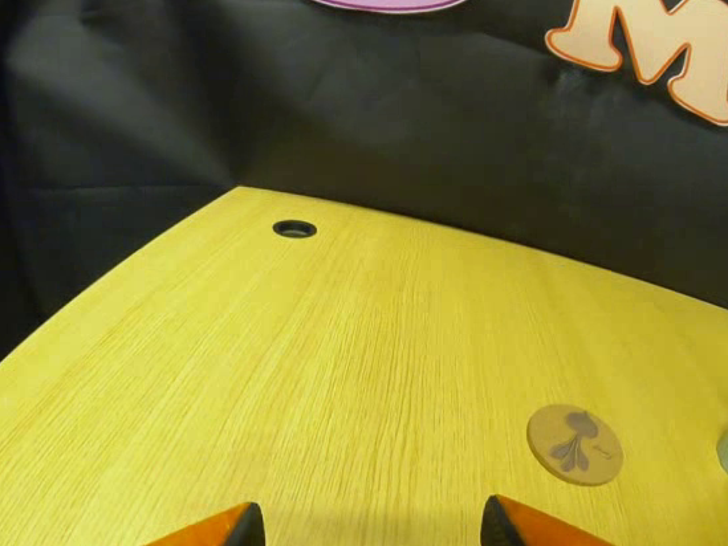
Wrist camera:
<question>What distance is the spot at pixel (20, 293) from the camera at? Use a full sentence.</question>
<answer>From the lens, the spot at pixel (20, 293) is about 61.0cm away.</answer>
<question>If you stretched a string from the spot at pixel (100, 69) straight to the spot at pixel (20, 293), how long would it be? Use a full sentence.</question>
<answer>From the spot at pixel (100, 69) to the spot at pixel (20, 293) it is 47.6cm.</answer>
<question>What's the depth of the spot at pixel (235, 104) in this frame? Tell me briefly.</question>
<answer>The scene depth at the spot at pixel (235, 104) is 55.7cm.</answer>
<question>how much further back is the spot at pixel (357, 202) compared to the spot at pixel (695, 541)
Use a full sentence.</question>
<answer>Compared with the spot at pixel (695, 541), the spot at pixel (357, 202) is farther from the lens by 45.8cm.</answer>
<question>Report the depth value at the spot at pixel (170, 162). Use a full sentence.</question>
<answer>From where the picture was taken, the spot at pixel (170, 162) is about 57.0cm away.</answer>
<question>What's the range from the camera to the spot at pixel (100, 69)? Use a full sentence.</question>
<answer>Seen from the camera, the spot at pixel (100, 69) lies at a depth of 48.3cm.</answer>
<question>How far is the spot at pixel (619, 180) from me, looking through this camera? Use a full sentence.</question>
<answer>Seen from the camera, the spot at pixel (619, 180) lies at a depth of 54.6cm.</answer>
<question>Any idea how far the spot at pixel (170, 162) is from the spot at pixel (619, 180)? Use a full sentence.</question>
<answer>The estimated distance from the spot at pixel (619, 180) to the spot at pixel (170, 162) is 66.6cm.</answer>
